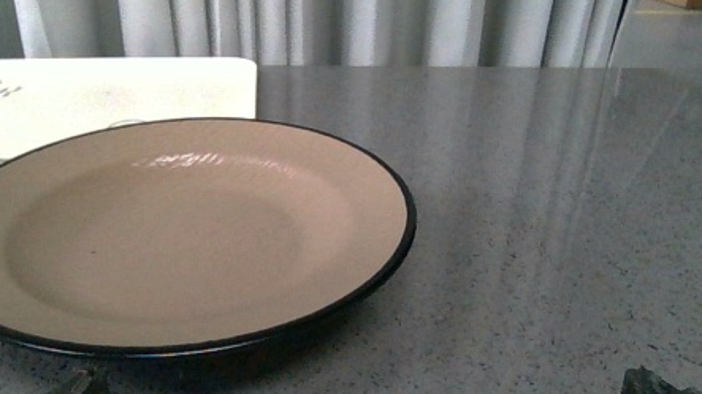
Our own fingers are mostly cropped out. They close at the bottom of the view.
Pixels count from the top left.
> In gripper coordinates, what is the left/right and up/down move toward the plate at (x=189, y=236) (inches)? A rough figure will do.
left 3, then down 4
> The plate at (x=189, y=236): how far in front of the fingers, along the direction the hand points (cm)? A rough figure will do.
22
